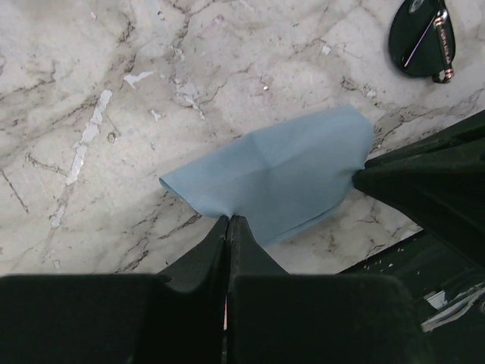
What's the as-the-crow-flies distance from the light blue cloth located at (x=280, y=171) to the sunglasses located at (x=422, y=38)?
15.1 cm.
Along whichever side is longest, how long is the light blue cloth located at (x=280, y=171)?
10.6 cm.
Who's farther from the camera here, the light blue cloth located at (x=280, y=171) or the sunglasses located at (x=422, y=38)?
The sunglasses.
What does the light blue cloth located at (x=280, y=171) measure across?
6.4 cm.
